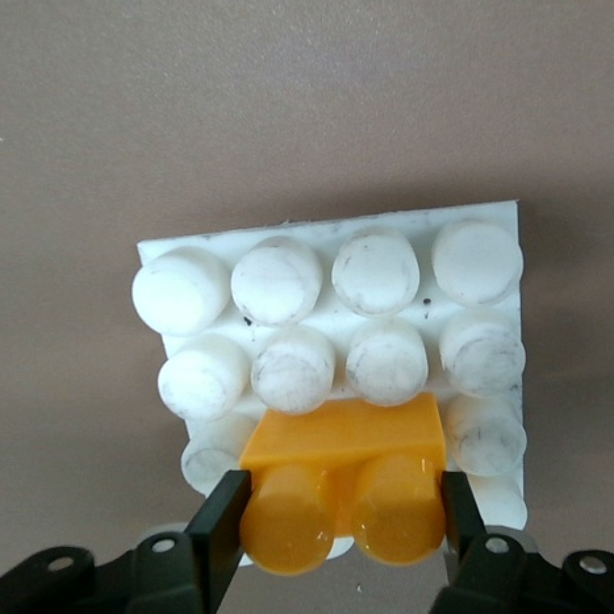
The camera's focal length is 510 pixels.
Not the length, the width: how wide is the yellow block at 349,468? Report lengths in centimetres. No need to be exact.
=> 5 centimetres
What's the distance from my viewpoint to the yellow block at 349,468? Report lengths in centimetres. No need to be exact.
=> 15 centimetres
